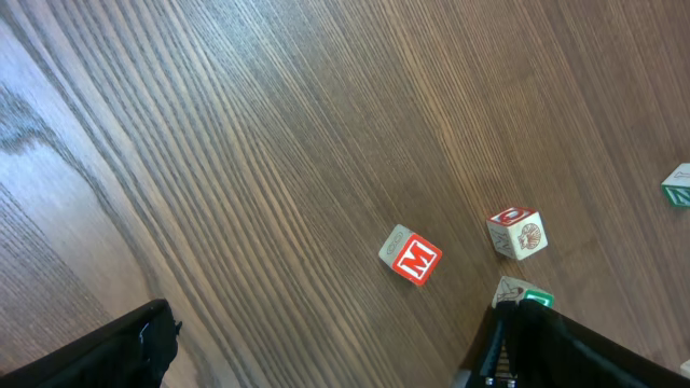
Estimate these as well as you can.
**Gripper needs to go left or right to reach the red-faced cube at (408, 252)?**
Right.

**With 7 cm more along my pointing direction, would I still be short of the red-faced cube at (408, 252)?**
Yes.

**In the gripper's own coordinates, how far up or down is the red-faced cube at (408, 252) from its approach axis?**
7.5 cm down.

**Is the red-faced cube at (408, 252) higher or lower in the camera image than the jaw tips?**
Higher.

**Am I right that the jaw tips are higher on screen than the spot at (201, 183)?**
No.

